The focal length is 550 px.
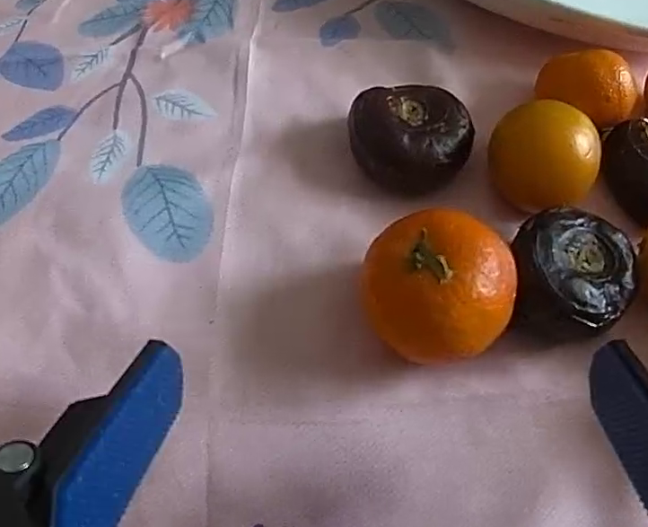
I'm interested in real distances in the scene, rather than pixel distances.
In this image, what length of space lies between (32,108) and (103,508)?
175 millimetres

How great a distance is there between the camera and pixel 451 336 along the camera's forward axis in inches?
4.96

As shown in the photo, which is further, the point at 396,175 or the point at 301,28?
the point at 301,28

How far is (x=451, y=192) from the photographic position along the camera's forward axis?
0.174 metres

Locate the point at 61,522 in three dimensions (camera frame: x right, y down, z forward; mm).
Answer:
(-39, 39, 69)

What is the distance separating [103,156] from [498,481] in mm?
163

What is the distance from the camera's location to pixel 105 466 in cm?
8.5

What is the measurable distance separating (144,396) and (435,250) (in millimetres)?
73

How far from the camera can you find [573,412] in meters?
0.137

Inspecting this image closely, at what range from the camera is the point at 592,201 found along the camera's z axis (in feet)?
0.559

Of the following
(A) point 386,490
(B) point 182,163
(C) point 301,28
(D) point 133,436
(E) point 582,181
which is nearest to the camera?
(D) point 133,436

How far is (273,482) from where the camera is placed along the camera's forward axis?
0.131 m

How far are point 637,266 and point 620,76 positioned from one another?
0.071 metres

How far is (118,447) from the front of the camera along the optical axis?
0.090m

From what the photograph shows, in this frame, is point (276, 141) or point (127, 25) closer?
point (276, 141)

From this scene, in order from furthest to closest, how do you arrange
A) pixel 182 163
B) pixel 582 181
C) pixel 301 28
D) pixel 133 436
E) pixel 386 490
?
pixel 301 28 > pixel 182 163 > pixel 582 181 > pixel 386 490 > pixel 133 436

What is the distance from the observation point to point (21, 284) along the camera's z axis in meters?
0.158

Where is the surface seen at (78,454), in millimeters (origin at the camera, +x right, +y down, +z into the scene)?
(-40, 32, 79)

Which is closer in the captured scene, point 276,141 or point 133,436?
point 133,436

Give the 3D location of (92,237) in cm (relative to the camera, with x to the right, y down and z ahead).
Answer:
(-7.5, -0.7, 16.7)

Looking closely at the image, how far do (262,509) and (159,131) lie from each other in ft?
0.430

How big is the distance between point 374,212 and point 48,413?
0.379 ft

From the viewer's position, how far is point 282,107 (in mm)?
193
